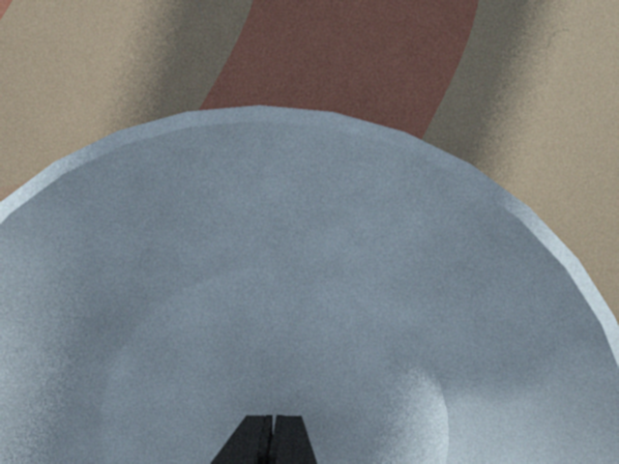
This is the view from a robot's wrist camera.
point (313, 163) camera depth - 0.085 m.
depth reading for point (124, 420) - 0.109 m.
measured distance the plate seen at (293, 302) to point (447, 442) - 0.057 m.
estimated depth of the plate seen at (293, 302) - 0.104 m.
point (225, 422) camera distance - 0.108 m.
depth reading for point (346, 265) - 0.100 m.
